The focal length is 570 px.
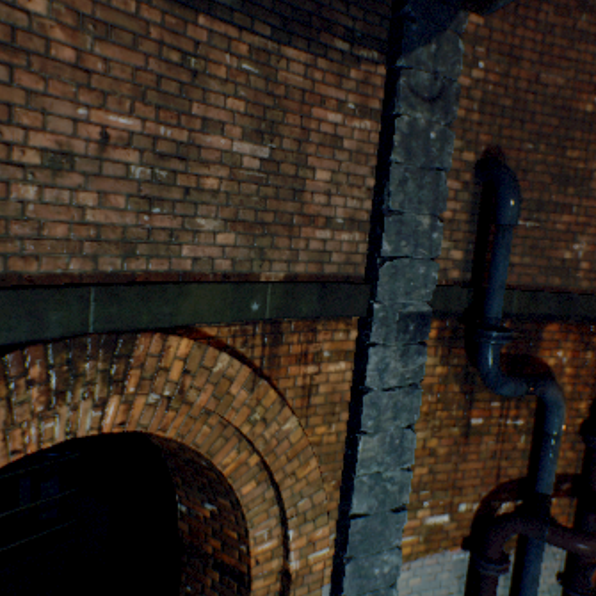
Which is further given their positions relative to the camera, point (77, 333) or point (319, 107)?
point (319, 107)

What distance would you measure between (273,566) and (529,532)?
2.45m

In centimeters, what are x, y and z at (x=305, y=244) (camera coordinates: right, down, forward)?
(5, -42, 448)

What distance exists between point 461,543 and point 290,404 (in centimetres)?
278

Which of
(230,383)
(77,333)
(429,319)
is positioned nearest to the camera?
(77,333)

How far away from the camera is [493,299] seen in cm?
512

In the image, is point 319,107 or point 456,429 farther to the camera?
point 456,429

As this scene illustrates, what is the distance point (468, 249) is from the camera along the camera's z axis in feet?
17.9

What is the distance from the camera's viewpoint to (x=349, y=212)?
15.5ft

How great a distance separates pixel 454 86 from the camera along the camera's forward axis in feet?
15.9

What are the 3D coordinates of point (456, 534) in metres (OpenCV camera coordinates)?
(1.64, 2.44, 5.93)

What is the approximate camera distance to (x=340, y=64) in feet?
14.5

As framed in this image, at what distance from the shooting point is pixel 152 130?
343 centimetres

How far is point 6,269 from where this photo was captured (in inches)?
112

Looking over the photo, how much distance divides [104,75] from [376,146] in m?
2.37

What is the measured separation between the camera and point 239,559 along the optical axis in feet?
15.7

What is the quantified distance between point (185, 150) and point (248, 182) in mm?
553

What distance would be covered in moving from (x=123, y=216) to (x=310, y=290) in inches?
64.0

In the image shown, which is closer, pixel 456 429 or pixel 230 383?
pixel 230 383

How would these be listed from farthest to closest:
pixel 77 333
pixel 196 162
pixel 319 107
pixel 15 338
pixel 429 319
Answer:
pixel 429 319, pixel 319 107, pixel 196 162, pixel 77 333, pixel 15 338

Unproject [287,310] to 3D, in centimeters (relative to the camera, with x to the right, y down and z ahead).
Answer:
(-8, 9, 434)

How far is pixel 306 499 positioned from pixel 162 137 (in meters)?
3.07

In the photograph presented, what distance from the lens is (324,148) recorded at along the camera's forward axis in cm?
446
